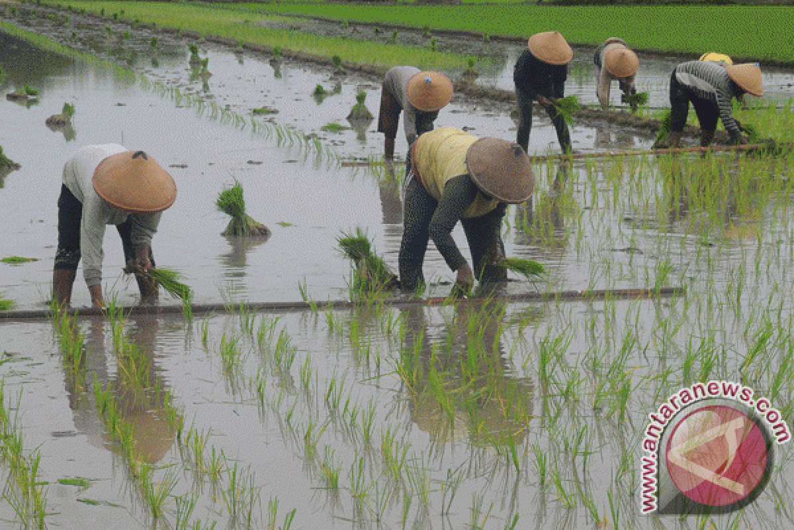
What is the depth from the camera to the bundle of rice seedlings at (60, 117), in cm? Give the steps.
Edge pixels: (48, 126), (73, 105)
Physical size across the view ~ 33.8 cm
Size in pixels = sqrt((73 - 48)**2 + (126 - 105)**2) = 33 px
Focal length ~ 2040 px
Depth = focal length * physical size / size in pixels = 2040 * 33.8 / 33 = 2089.5 cm
